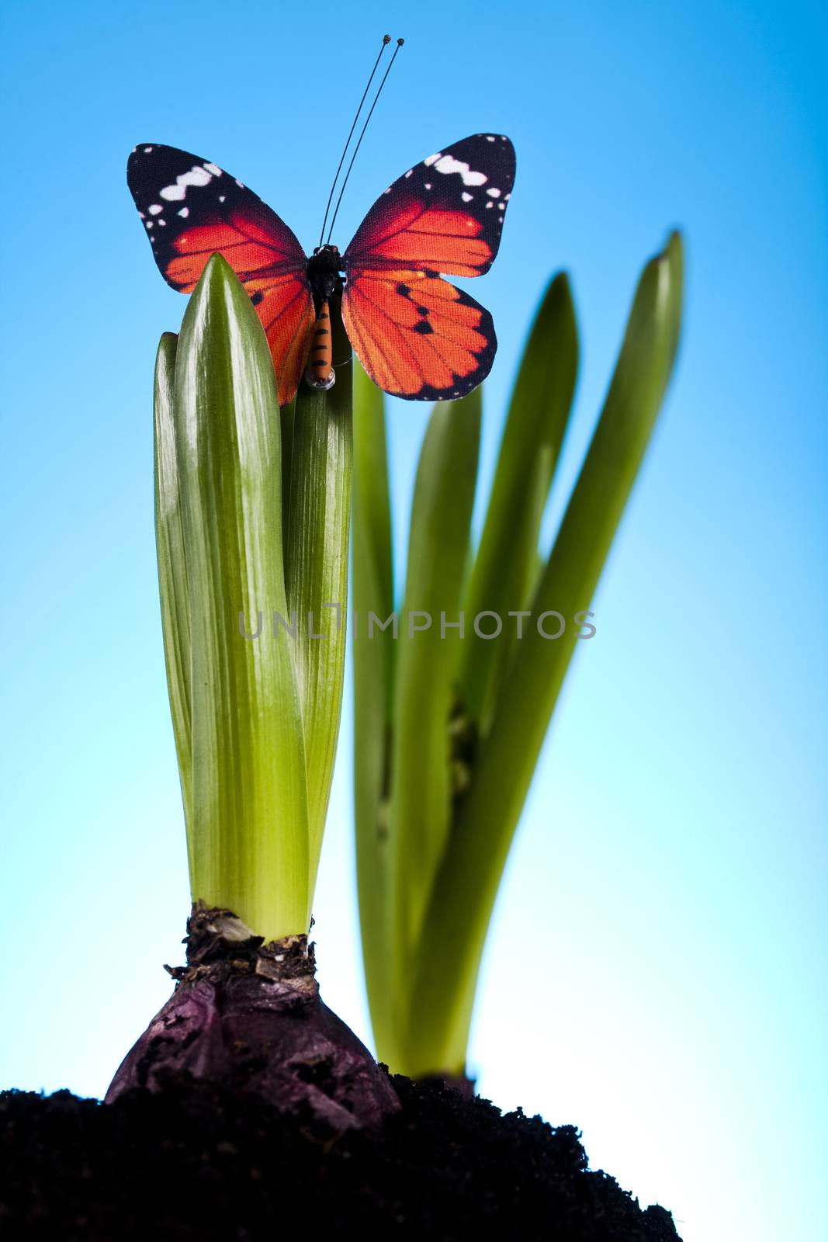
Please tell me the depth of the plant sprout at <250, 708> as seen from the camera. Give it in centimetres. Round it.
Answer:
Roughly 26 centimetres.
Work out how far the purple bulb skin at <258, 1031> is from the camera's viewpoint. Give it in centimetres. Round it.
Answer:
Roughly 24 centimetres.
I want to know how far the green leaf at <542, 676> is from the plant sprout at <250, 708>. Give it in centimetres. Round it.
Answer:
Roughly 9 centimetres.
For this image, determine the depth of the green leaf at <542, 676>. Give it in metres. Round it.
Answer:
Roughly 0.33 metres.
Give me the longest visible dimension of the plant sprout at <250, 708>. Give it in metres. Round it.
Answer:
Roughly 0.15 metres.
